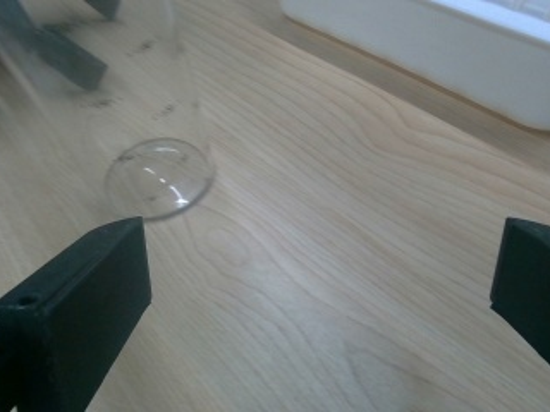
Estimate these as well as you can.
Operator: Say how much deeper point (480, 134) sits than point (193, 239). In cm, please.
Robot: 3 cm
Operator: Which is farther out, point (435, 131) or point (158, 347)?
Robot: point (435, 131)
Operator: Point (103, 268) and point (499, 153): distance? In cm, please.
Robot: 19 cm
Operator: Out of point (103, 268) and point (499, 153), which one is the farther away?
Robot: point (499, 153)
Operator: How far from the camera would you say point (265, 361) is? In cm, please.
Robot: 13 cm
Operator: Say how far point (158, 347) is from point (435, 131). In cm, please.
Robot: 17 cm
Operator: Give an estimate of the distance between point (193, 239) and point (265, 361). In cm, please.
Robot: 6 cm
